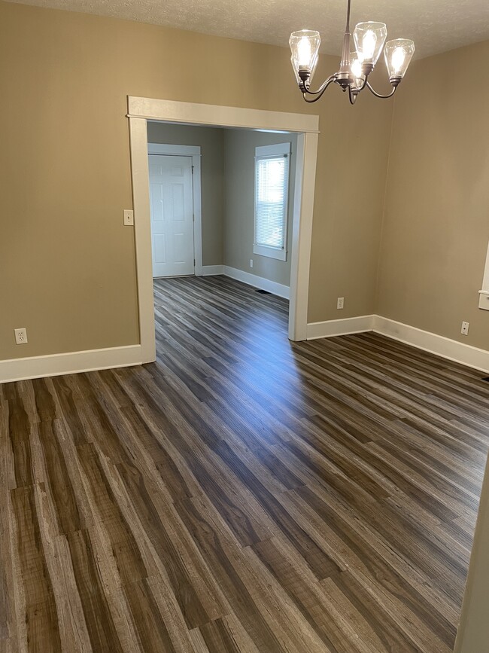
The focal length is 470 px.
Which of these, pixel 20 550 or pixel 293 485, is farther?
pixel 293 485

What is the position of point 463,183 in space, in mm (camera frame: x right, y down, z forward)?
(1924, -1258, 4102)

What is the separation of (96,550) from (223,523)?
56 cm

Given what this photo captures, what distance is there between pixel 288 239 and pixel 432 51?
115 inches

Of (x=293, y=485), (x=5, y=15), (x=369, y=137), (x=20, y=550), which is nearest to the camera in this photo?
(x=20, y=550)

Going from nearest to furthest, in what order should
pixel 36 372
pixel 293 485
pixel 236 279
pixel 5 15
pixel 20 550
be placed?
pixel 20 550 < pixel 293 485 < pixel 5 15 < pixel 36 372 < pixel 236 279

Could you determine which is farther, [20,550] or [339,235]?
[339,235]

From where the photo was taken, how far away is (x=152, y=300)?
412 centimetres

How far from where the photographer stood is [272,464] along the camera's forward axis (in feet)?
8.69

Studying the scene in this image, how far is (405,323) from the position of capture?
4895 millimetres

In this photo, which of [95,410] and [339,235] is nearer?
[95,410]

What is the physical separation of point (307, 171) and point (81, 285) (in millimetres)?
2320

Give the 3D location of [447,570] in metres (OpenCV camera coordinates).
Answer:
(0.83, 1.00, 1.90)

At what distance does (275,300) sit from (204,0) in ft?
13.7

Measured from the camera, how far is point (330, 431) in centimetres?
303

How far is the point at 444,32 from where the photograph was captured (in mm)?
3613

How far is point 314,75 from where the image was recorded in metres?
4.23

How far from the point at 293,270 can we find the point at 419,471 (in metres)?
2.56

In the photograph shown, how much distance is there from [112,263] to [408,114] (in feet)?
10.5

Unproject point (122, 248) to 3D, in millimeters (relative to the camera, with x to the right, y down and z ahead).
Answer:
(-1020, -647, 3889)

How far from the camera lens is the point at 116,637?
1599 mm

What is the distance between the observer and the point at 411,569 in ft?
6.28

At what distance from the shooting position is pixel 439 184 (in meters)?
4.32
